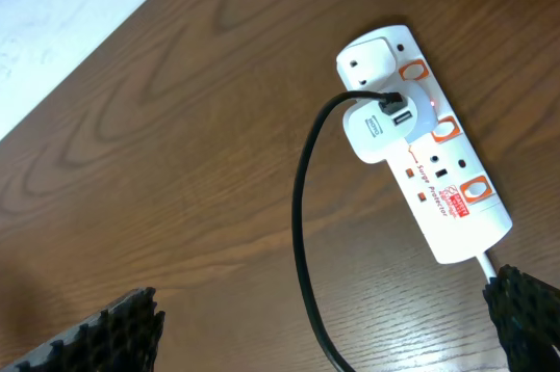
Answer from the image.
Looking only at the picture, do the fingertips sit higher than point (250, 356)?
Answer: Yes.
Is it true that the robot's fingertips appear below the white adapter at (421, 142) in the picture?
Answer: Yes.
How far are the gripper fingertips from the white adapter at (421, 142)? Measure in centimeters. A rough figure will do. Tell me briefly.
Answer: That's about 21 cm.
